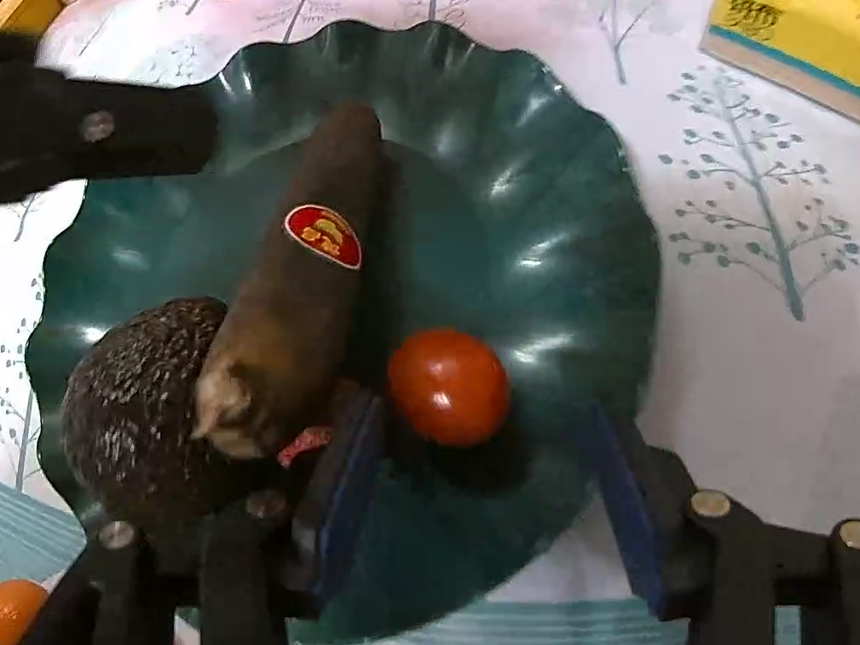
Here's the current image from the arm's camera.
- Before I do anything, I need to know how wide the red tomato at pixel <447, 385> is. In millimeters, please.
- Around 34 mm.
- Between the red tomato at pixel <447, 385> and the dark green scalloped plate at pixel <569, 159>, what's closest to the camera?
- The red tomato.
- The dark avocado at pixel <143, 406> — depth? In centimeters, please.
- Around 10.6 cm.
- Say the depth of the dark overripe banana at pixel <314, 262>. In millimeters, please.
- Around 135 mm.
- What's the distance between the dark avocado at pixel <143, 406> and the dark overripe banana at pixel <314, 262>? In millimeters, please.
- Around 60 mm.
